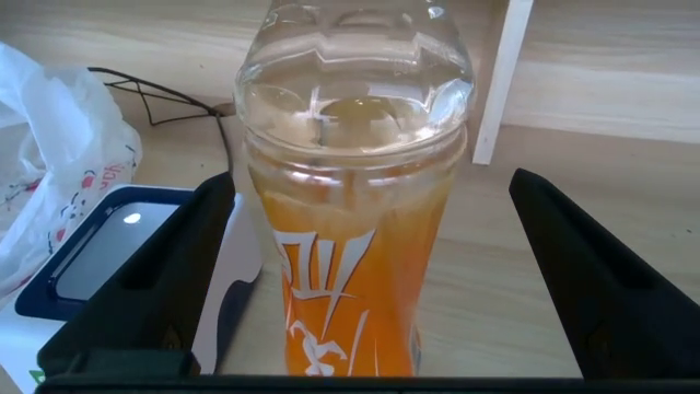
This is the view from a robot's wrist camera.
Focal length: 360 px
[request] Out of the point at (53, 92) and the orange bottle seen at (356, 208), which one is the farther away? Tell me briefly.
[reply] The point at (53, 92) is the more distant one.
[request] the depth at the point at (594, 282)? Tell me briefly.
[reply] 8.2cm.
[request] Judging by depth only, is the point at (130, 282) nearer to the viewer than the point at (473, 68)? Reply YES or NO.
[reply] YES.
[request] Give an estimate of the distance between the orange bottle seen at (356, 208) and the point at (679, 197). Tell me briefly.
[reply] Straight line: 38.0cm.
